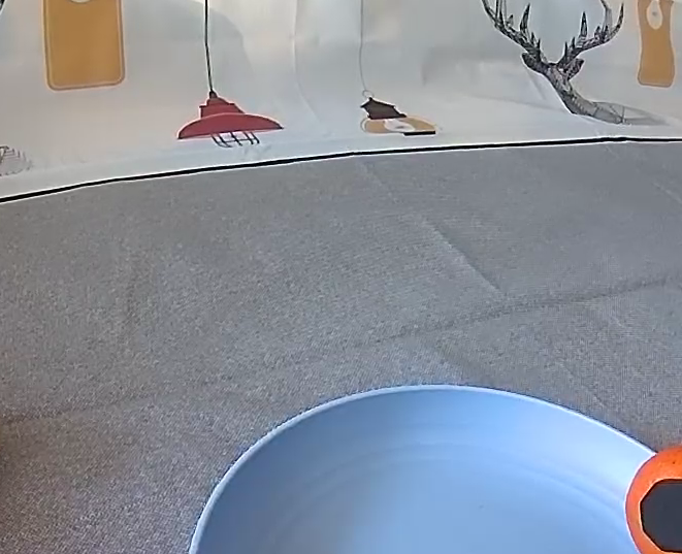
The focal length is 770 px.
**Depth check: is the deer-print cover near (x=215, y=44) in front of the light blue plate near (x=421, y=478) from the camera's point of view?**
no

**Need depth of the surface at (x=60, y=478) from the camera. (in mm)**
About 269 mm.

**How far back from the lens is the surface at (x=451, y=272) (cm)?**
It's about 43.1 cm away.

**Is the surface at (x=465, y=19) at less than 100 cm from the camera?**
yes

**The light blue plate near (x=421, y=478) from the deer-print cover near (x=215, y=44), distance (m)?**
Around 0.425 m.

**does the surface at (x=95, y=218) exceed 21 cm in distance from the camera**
yes

